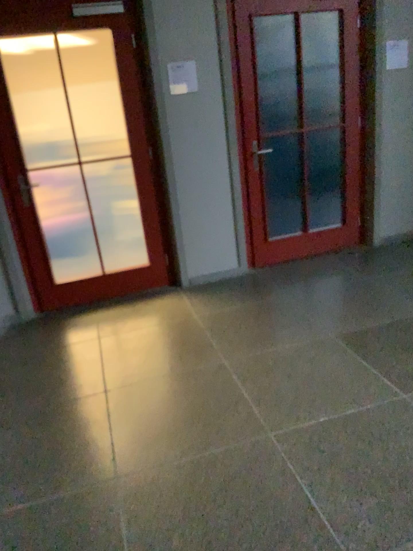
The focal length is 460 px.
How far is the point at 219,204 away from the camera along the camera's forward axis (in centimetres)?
378

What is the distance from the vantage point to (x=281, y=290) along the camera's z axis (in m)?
3.58

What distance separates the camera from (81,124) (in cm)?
340

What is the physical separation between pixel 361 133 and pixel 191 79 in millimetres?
1585

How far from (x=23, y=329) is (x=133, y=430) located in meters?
1.64

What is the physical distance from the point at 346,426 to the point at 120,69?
2790 mm

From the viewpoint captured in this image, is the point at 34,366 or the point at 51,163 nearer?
the point at 34,366

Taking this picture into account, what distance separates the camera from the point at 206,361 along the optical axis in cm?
273

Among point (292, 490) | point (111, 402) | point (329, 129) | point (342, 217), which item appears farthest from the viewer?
point (342, 217)

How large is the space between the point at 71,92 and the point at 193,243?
1448mm

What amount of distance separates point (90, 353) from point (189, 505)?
4.77 ft

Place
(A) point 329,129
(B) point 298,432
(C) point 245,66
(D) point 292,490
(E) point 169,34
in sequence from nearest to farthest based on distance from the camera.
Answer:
(D) point 292,490
(B) point 298,432
(E) point 169,34
(C) point 245,66
(A) point 329,129

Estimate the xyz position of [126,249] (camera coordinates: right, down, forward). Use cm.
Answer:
(-63, -16, 374)

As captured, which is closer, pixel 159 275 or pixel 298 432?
pixel 298 432

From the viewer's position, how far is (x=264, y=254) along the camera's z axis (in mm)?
4066

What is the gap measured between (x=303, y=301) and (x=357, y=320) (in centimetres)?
47

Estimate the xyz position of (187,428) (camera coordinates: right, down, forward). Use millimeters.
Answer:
(-86, 743, 2172)

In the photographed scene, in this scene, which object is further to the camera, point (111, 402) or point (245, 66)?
point (245, 66)

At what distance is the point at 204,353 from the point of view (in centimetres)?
283

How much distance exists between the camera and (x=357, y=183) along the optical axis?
13.6 feet

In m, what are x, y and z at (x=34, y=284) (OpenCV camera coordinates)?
(-1.33, 0.11, 3.61)

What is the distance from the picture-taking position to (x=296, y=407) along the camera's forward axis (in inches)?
87.7

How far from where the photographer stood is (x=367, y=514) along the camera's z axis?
163 centimetres
